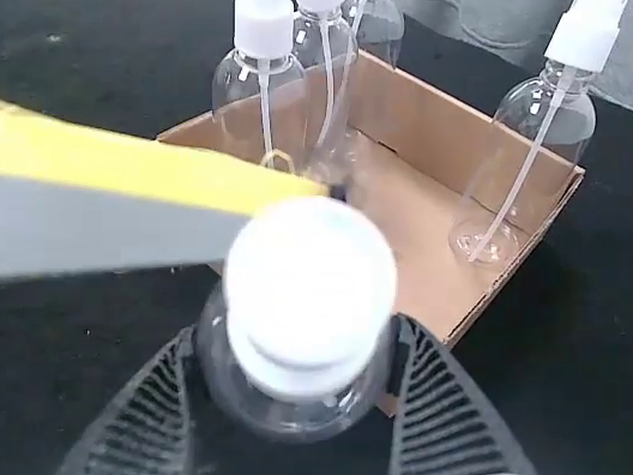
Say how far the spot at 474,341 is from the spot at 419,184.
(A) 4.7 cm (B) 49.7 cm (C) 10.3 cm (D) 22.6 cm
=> (C) 10.3 cm
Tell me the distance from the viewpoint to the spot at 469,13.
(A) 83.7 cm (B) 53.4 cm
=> (B) 53.4 cm
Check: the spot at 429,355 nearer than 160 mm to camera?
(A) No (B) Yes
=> (B) Yes
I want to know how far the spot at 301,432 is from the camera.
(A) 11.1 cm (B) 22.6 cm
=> (A) 11.1 cm
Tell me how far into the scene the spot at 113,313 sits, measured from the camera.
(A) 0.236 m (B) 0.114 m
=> (A) 0.236 m
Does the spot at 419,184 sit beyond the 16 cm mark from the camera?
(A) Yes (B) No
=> (A) Yes
